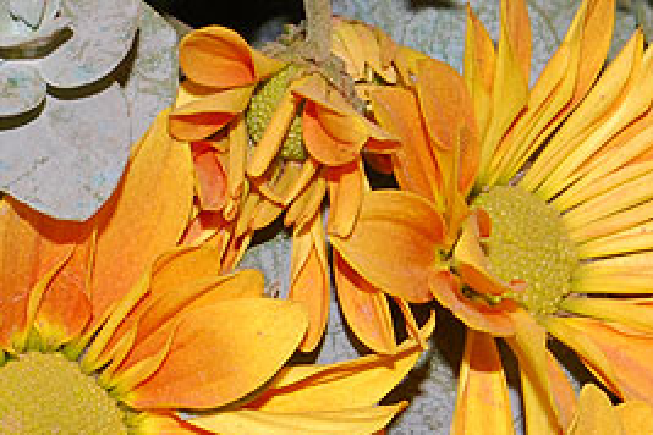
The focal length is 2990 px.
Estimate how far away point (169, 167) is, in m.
0.279
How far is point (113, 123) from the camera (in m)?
0.280
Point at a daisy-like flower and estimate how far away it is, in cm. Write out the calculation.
Location: (280, 147)
Edges: (231, 30), (319, 340)
Size in the image = sqrt((319 - 231)^2 + (340 - 30)^2) = 322 px
True size ≈ 3.0 cm
Distance from the camera = focal length * true size / size in the image = 2990 * 3.0 / 322 = 27.9 cm
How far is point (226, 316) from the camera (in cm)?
27.9
